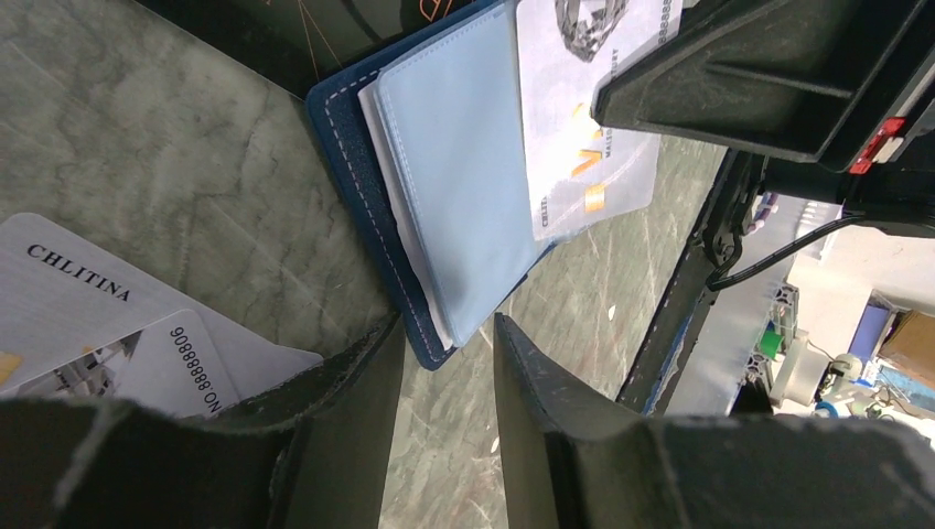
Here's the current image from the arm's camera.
How far should the end effector advance along its axis to be level with the black card at pixel column 297, row 39 (mm)? Leave out the unit. -> 23
What is the Euclidean distance from the gripper fingertips to the silvery VIP card at pixel column 79, row 298 (mm)? Leave out the unit. -> 91
What's the sideways correction so the jaws line up with the black card at pixel column 297, row 39 (mm)? Leave out the unit. Count right as positive. -> -31
